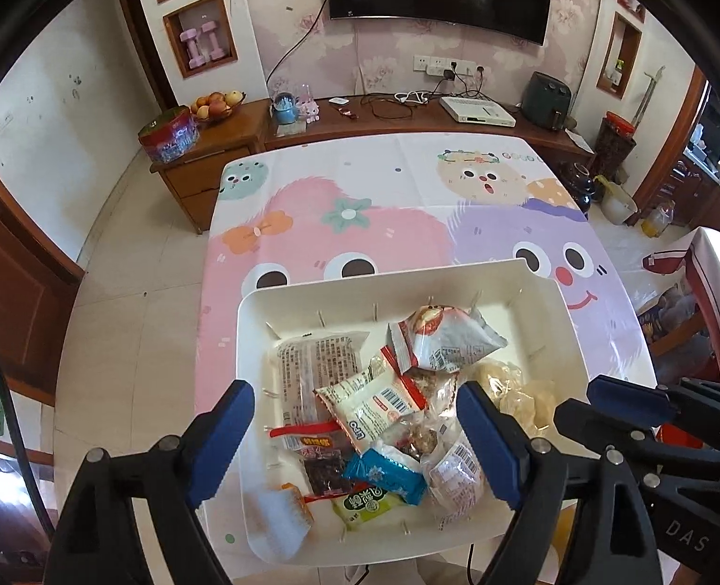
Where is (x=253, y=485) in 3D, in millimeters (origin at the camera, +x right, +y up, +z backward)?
(-89, -162, -194)

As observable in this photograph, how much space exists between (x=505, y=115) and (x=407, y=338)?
1.42 meters

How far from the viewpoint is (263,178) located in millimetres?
475

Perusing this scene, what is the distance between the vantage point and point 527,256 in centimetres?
37.2

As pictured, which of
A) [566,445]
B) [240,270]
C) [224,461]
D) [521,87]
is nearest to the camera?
[224,461]

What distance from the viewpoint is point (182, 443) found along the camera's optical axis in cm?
6.7

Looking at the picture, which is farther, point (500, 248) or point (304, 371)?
point (500, 248)

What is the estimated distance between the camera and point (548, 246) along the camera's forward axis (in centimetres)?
38.1

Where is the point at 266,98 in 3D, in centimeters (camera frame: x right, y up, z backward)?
(-43.8, 94.0, -111.7)

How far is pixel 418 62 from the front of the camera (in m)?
1.11

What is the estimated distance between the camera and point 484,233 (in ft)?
1.29

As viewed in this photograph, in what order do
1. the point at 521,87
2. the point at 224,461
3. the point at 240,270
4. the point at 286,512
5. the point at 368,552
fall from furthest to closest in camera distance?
the point at 521,87 > the point at 240,270 > the point at 286,512 > the point at 368,552 > the point at 224,461

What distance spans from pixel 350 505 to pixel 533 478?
229mm

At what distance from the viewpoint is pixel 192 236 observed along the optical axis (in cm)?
131.1

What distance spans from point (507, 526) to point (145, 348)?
1.38 m

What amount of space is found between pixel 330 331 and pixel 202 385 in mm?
172

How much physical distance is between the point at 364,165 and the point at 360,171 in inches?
0.78

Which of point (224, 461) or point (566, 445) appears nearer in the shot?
point (224, 461)

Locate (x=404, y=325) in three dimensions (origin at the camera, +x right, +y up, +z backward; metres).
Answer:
(0.045, -0.033, -0.290)

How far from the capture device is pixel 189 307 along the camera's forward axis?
3.624ft

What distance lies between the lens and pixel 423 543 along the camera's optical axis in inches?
6.55

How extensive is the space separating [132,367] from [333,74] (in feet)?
5.54

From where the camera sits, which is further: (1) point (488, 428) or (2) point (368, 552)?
(2) point (368, 552)
